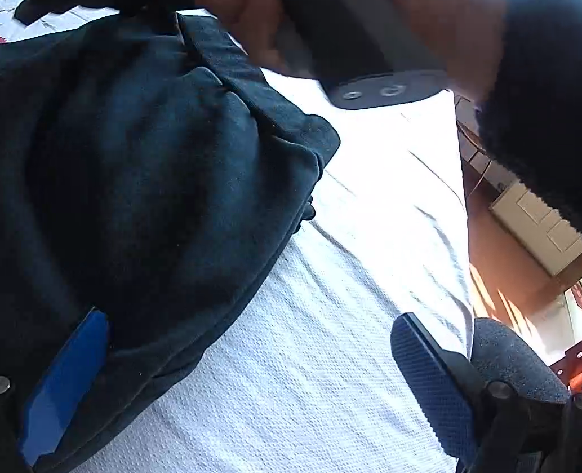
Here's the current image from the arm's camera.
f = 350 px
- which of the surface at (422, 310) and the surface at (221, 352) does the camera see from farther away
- The surface at (422, 310)
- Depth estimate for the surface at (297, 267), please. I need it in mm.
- 200 mm
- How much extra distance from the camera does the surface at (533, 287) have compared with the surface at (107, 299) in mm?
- 1593 mm
